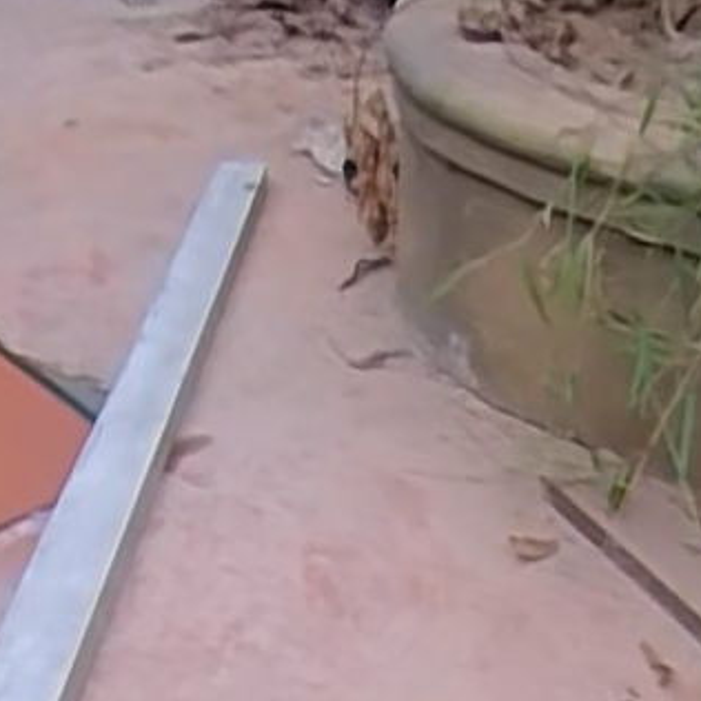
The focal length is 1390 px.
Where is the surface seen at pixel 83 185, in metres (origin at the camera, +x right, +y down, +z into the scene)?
(-0.297, -0.183, 1.598)

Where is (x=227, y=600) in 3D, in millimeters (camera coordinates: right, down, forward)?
(-77, 157, 870)

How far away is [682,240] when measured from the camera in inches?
33.28

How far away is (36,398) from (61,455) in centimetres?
9.1

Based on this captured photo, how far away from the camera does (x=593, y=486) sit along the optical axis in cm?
89.7

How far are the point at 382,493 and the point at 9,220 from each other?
2.365 ft

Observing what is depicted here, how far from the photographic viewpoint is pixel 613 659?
78.7 centimetres

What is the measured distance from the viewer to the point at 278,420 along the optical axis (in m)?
1.045

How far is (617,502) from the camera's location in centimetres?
88.7

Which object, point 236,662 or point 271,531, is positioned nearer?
point 236,662

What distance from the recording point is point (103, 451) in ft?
3.204

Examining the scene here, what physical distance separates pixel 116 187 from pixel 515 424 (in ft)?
2.255

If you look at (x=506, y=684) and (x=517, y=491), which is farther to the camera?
(x=517, y=491)

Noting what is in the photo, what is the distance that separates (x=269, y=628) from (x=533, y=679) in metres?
0.166

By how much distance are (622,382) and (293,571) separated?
0.245 meters

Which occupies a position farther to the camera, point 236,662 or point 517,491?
point 517,491

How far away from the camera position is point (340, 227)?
1.392 metres

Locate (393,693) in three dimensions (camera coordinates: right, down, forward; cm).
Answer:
(2.4, 19.3, 77.1)

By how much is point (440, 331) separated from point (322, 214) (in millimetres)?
365

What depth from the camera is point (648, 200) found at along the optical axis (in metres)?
0.847

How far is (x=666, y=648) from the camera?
0.795 m
